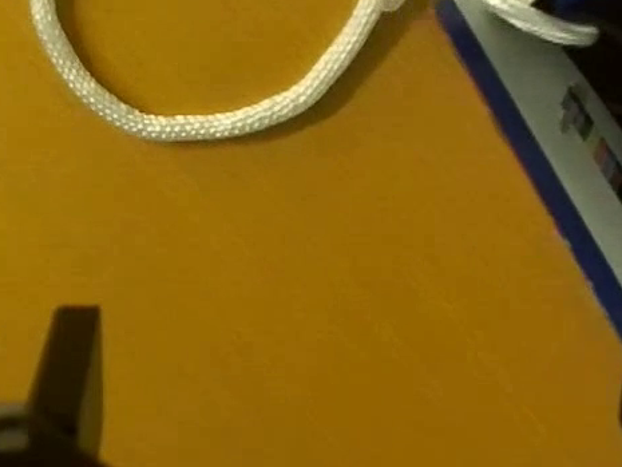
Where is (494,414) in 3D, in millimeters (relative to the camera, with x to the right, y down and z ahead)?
(106, 107, 605)

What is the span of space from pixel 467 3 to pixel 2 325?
412mm

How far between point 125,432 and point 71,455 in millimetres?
539

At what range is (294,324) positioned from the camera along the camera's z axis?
592 mm

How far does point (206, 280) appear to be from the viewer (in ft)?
1.916

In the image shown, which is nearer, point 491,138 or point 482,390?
point 491,138

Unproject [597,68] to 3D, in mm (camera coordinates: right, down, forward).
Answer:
(143, -84, 520)

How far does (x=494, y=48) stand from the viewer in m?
0.302

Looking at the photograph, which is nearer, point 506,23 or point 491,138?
point 506,23

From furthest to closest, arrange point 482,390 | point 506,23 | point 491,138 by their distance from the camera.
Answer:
1. point 482,390
2. point 491,138
3. point 506,23

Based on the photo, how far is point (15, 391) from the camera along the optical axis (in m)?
0.625

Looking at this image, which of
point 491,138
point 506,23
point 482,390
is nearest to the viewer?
point 506,23

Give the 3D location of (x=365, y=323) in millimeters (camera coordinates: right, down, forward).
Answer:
(31, 53, 588)

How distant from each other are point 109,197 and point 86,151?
3.0cm

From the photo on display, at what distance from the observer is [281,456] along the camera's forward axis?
0.629m

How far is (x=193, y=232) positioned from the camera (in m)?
0.573

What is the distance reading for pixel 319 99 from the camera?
0.536m

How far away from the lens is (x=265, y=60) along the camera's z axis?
1.741 ft

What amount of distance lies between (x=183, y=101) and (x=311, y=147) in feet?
0.247

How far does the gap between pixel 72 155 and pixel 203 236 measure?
0.090 m

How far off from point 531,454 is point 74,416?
1.726 ft

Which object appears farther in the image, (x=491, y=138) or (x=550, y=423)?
(x=550, y=423)

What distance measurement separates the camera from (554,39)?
30.6 centimetres
